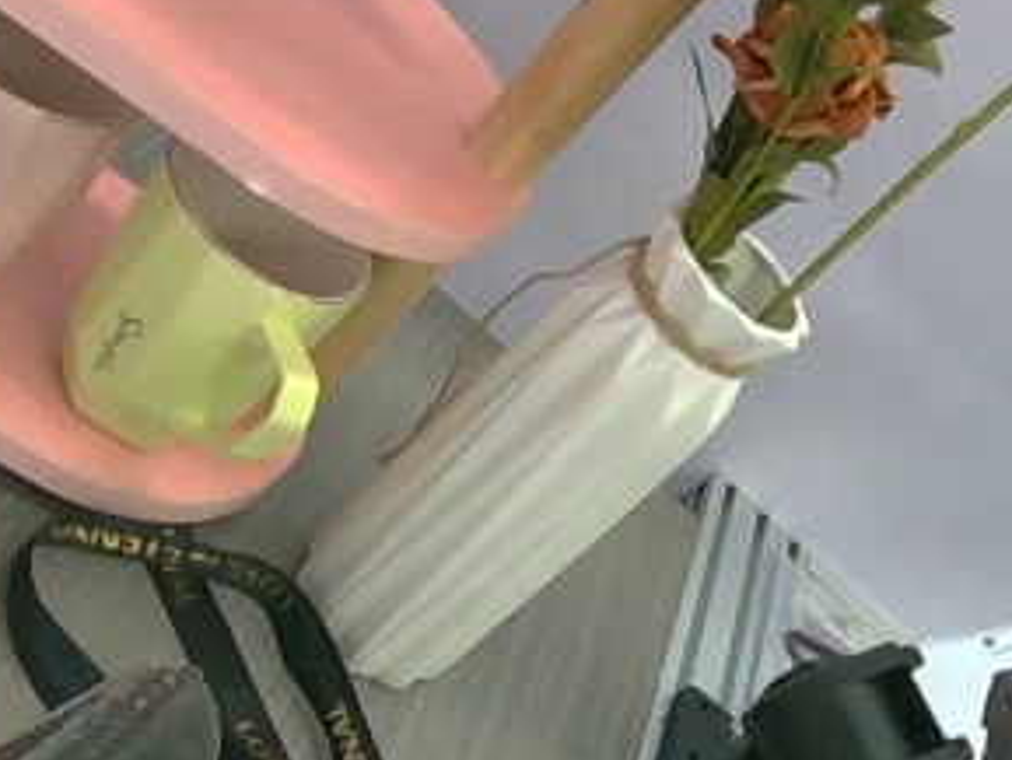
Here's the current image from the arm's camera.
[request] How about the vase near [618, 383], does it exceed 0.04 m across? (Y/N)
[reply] Y
